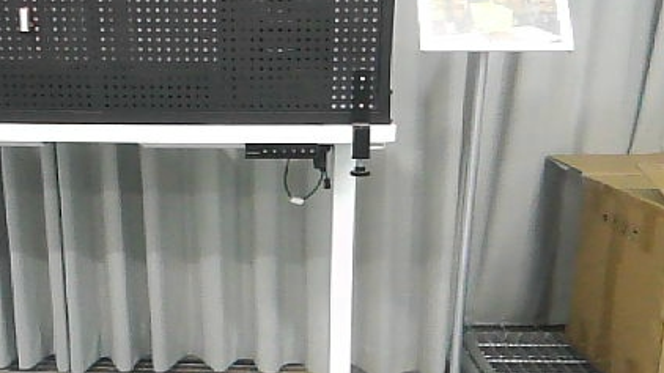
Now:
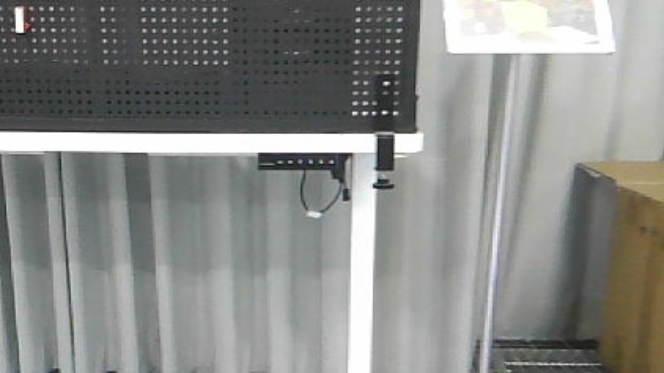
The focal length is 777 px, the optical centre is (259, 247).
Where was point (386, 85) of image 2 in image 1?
[362, 80]
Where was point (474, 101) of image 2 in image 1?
[449, 97]
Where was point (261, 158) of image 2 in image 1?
[248, 148]
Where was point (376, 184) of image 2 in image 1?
[354, 172]
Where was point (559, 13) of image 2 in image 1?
[524, 14]
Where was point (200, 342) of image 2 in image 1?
[190, 328]
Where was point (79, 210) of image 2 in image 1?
[75, 201]
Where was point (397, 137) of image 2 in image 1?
[372, 128]
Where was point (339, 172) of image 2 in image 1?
[320, 162]
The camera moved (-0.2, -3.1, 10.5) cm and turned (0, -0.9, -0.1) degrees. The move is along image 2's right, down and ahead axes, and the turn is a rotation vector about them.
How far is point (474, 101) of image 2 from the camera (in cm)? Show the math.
In image 1: (449, 97)
Lens distortion: small
With the camera's turn undone = (449, 97) rotated by (0, 0.9, 0.1) degrees = (462, 97)
Disparity in x = 462 − 474 = -12 px
Pixels from centre = 462 − 259 = 203 px
Depth = (focal length × move right − pixels from centre × move ahead) / disparity = (777 × (-0.2) − 203 × 10.5) / (-12) = (-155.4 − 2131.5) / (-12) = -2286.9 / (-12) = 190.6 cm
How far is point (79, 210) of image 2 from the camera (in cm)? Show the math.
In image 1: (75, 201)
Lens distortion: small
With the camera's turn undone = (75, 201) rotated by (0, 0.9, 0.1) degrees = (88, 201)
Disparity in x = 88 − 79 = 9 px, too small to triangulate
Depth ≈ 203.6 cm
